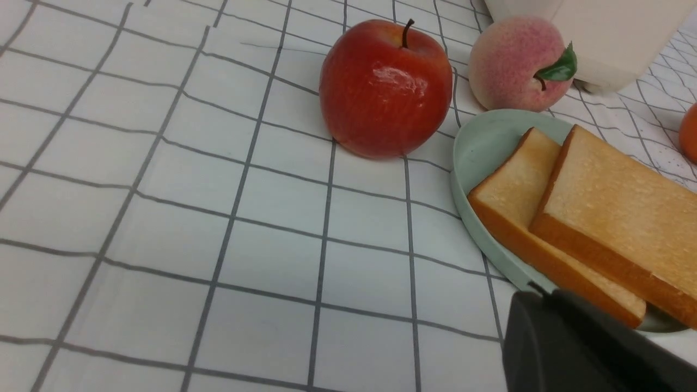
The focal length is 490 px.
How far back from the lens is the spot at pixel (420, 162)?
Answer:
31.9 centimetres
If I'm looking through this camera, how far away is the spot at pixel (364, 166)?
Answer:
29.9 centimetres
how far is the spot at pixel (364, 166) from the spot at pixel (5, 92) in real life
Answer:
19.0 centimetres
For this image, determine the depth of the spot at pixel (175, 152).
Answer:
25.7 centimetres
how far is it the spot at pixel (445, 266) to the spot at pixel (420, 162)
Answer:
8.1 centimetres
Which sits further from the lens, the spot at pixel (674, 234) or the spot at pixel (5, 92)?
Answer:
the spot at pixel (674, 234)
